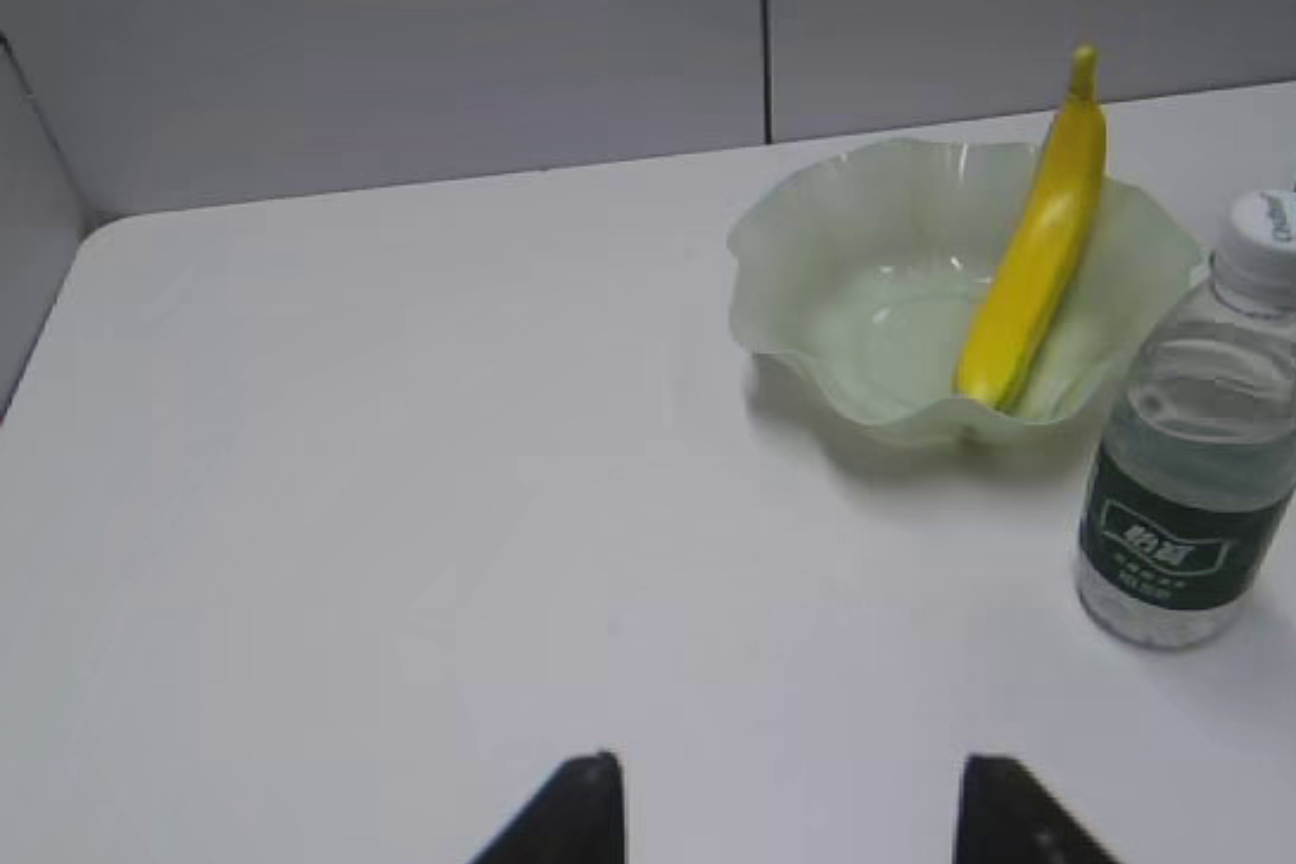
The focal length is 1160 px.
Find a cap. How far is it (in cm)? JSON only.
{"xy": [1278, 243], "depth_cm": 32.6}
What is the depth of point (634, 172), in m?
0.691
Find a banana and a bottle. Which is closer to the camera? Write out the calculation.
Banana: pixel (1009, 326), depth ≈ 52.2 cm
Bottle: pixel (1199, 456), depth ≈ 37.0 cm
Depths: 37.0 < 52.2
Answer: bottle
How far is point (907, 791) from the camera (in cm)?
39.9
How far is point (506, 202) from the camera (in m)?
0.672
